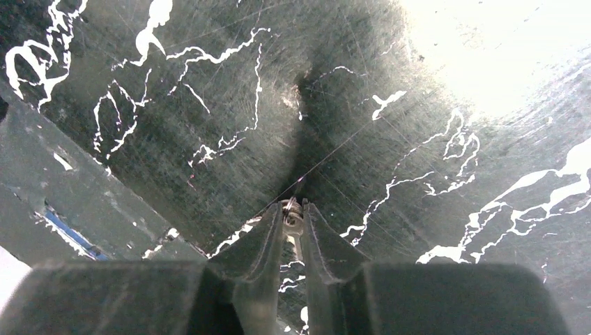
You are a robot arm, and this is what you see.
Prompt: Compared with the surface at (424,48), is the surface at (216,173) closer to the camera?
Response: No.

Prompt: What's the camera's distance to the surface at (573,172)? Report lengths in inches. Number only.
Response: 4.8

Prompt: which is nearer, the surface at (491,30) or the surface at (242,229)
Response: surface at (491,30)

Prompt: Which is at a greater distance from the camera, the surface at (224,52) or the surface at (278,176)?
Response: surface at (278,176)

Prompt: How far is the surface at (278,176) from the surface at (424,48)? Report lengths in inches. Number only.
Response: 3.2

